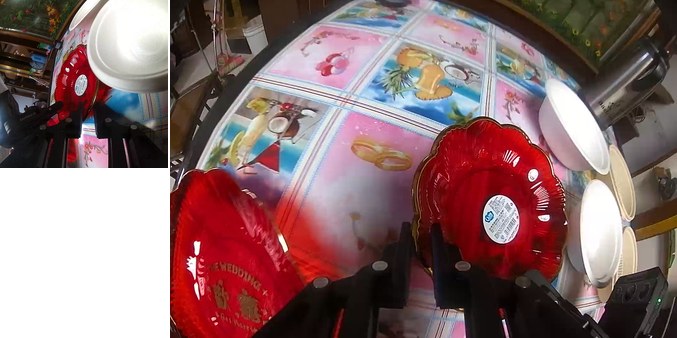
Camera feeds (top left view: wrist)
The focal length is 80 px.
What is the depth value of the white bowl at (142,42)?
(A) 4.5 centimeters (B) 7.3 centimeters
B

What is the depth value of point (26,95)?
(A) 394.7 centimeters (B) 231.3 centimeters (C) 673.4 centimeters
A

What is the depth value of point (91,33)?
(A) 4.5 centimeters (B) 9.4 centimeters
B

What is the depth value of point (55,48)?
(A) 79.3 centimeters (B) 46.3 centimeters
B

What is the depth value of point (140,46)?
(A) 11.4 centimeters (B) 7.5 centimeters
B

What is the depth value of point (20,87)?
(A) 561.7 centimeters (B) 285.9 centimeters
B

